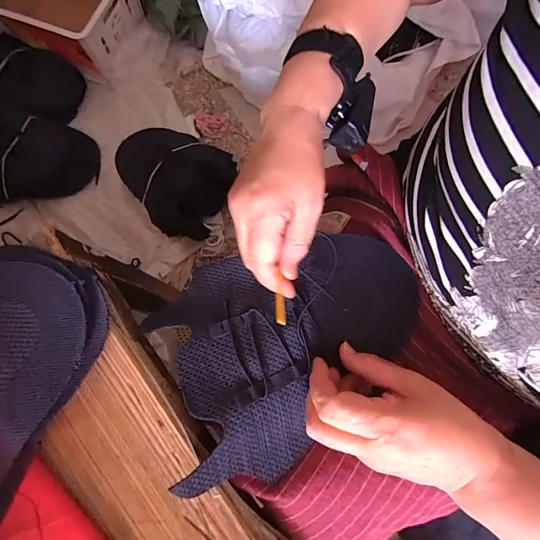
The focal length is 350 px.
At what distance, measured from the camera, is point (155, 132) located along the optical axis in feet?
2.541

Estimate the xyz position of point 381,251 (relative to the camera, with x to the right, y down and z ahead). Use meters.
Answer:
(0.104, -0.018, 0.324)

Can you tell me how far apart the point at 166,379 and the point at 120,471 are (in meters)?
0.082

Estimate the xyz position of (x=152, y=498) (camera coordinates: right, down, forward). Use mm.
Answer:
(-95, 184, 280)

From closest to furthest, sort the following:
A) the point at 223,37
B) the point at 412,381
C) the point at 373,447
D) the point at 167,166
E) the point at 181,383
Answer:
1. the point at 373,447
2. the point at 412,381
3. the point at 181,383
4. the point at 167,166
5. the point at 223,37

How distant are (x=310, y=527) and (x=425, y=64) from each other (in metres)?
0.947

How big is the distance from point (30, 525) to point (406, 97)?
37.03 inches

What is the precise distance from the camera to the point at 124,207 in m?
0.810

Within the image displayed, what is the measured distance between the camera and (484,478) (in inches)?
9.13

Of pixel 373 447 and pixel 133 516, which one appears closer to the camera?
pixel 373 447

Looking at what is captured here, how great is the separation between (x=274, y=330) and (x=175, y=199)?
21.96 inches

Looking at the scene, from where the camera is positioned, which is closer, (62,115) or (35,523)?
(35,523)

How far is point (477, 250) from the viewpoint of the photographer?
0.230 m

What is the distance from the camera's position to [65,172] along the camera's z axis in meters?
0.829

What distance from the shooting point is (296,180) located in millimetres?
256

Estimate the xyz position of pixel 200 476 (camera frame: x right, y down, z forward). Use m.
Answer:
(-0.052, 0.156, 0.262)

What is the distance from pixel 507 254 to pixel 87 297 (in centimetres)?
32.0

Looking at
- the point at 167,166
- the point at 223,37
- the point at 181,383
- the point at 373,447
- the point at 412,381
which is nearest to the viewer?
the point at 373,447

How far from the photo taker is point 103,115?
890 mm

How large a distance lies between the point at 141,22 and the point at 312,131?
0.902 m

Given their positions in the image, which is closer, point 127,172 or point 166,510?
point 166,510

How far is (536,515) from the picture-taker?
21.8 cm

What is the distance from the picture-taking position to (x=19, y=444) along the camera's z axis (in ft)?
0.828
